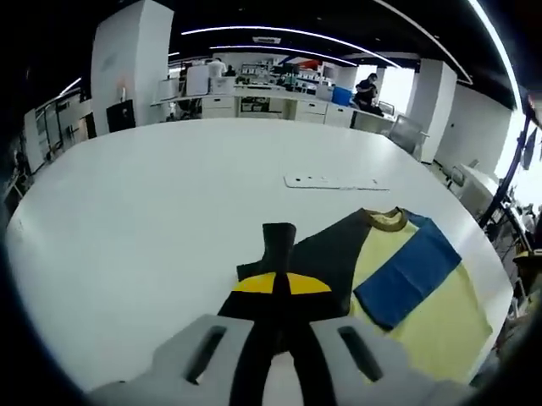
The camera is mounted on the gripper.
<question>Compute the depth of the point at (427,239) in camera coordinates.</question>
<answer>Close to 28.4 centimetres.</answer>
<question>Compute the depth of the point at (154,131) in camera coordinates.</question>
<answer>Close to 66.4 centimetres.</answer>
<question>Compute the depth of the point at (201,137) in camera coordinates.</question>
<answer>Close to 59.2 centimetres.</answer>
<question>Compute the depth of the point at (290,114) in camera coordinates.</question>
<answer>Close to 231.1 centimetres.</answer>
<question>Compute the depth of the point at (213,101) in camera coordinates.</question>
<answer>Close to 178.5 centimetres.</answer>
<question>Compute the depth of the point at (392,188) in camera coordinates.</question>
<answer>Close to 44.6 centimetres.</answer>
